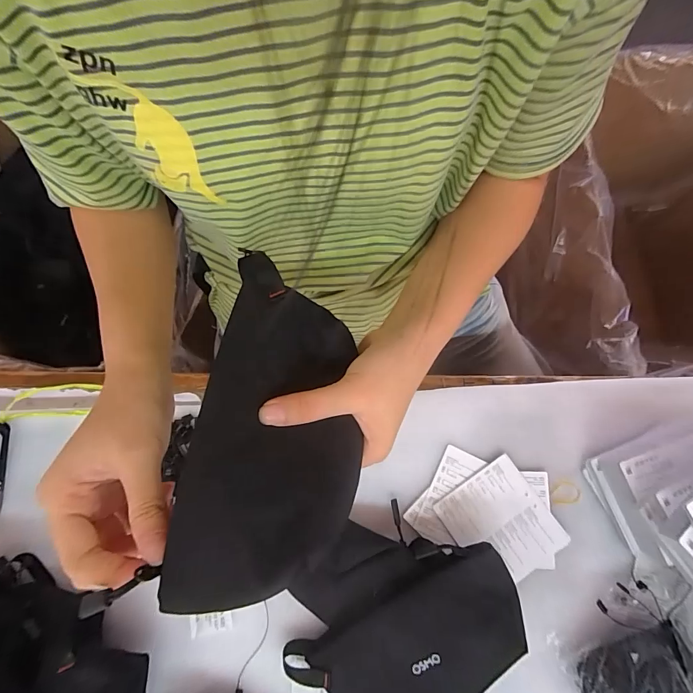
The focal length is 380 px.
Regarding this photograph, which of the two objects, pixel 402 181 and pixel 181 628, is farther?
pixel 181 628

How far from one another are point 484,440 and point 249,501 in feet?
0.898

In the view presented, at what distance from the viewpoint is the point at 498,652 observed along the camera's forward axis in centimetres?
29.8

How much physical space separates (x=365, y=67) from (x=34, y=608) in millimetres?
520

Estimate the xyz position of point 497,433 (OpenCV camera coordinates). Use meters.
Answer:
(0.158, 0.091, 0.392)

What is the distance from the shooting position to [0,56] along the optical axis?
0.632 feet

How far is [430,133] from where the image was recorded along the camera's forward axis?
0.754 feet

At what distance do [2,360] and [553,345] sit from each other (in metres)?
0.984

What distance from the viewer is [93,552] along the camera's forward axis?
193 mm

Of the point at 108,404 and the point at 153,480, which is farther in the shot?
the point at 108,404

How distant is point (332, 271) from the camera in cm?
32.6

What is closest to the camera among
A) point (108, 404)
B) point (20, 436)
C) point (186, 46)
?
point (186, 46)

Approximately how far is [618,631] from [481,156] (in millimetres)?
429

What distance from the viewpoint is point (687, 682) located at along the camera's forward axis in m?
0.287

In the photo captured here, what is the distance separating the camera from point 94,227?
31.4 centimetres

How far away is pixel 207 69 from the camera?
19.2 centimetres

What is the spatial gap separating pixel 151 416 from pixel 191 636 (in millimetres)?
278

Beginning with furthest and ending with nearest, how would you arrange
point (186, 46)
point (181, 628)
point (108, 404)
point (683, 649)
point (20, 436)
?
point (20, 436), point (181, 628), point (683, 649), point (108, 404), point (186, 46)

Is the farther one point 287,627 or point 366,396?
point 287,627

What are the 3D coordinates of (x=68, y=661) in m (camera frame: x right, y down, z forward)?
(-0.228, 0.258, 0.308)

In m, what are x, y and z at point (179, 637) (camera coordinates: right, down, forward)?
(-0.160, 0.279, 0.361)

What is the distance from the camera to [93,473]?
204 mm

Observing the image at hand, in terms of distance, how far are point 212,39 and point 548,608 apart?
510 millimetres
